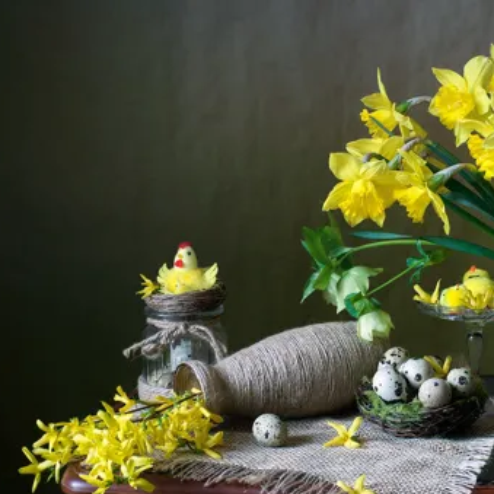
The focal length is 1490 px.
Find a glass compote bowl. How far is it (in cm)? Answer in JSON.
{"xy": [477, 337], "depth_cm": 140.0}
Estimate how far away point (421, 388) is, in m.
1.271
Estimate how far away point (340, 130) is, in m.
1.619
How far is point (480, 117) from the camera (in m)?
1.255
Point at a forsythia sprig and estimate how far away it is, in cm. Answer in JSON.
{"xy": [123, 440], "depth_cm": 119.6}
